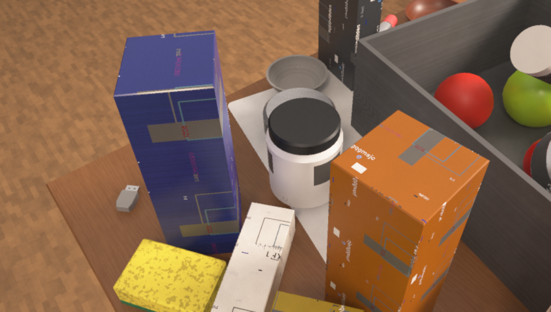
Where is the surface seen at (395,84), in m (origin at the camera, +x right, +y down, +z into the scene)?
(0.117, -0.069, 0.487)

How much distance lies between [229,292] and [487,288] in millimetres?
232

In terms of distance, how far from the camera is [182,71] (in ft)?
1.168

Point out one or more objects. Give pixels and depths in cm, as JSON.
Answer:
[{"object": "box", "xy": [397, 216], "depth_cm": 28.1}, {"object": "plug", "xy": [127, 198], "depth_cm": 53.1}, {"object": "jar", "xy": [303, 151], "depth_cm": 45.8}]

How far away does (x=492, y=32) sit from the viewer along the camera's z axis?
61.4 cm

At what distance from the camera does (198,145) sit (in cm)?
38.1

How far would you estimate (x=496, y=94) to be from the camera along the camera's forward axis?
0.626 m

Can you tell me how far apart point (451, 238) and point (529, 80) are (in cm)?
29.4

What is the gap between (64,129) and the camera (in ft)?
6.695

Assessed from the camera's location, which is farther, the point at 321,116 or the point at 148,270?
the point at 321,116

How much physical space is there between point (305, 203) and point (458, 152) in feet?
0.746

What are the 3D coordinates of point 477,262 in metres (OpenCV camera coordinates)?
(0.189, 0.100, 0.468)

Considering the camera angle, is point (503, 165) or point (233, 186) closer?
point (503, 165)

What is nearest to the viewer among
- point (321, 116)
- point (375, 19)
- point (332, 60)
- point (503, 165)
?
point (503, 165)

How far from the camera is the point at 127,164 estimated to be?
580mm

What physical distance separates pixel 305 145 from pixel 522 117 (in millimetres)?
272

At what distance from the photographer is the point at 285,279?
18.36 inches

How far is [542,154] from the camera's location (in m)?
0.444
